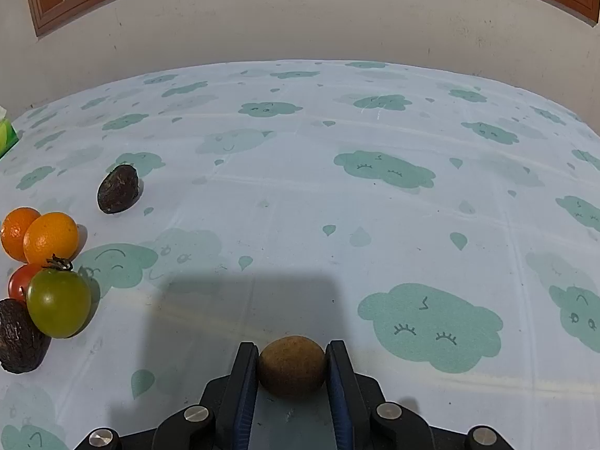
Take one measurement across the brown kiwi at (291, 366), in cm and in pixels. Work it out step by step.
Physical size ≈ 2.4 cm
Edges: (288, 399), (295, 335)
Size in pixels = √((295 - 288)² + (399 - 335)²) = 64 px
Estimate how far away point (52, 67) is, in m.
0.665
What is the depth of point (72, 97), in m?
0.509
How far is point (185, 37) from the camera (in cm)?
59.4
